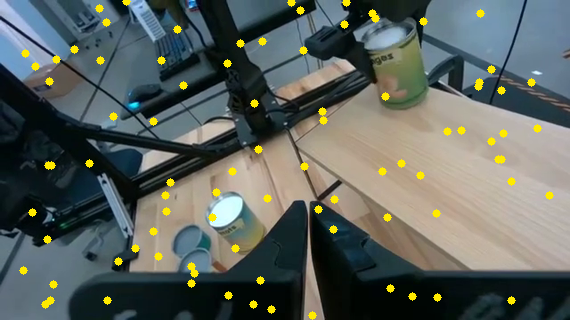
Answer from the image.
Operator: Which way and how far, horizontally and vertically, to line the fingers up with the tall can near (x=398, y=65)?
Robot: Right: 5.3 in, then up: 1.7 in
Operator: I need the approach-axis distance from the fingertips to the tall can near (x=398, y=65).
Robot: 11.1 in
